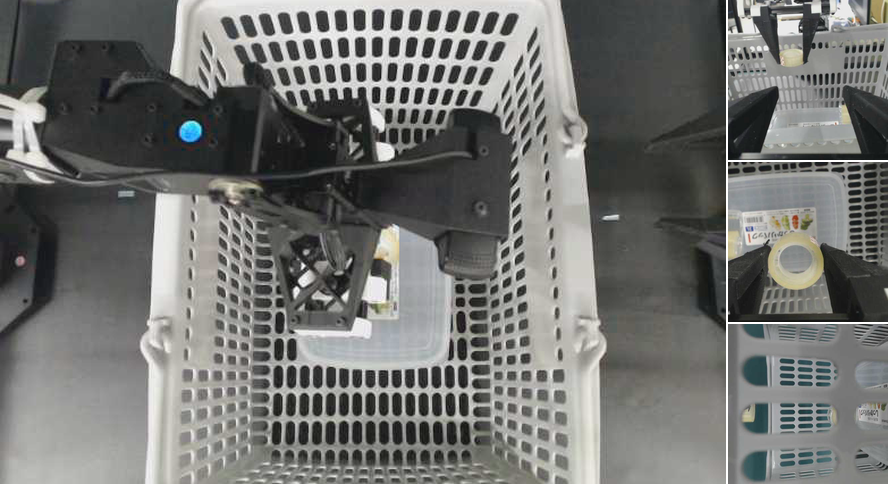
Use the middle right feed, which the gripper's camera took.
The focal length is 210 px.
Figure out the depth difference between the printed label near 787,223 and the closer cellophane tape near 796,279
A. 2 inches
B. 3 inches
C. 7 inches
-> C
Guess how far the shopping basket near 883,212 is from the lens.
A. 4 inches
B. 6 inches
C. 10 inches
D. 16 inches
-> D
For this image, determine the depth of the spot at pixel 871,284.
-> 4 inches
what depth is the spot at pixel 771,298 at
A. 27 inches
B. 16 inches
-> B
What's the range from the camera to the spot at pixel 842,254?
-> 5 inches
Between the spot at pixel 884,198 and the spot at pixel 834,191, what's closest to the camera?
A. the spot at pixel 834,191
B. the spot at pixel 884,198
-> A
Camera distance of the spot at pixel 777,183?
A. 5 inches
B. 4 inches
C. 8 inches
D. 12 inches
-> D
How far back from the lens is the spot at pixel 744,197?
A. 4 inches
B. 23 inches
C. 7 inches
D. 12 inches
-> D
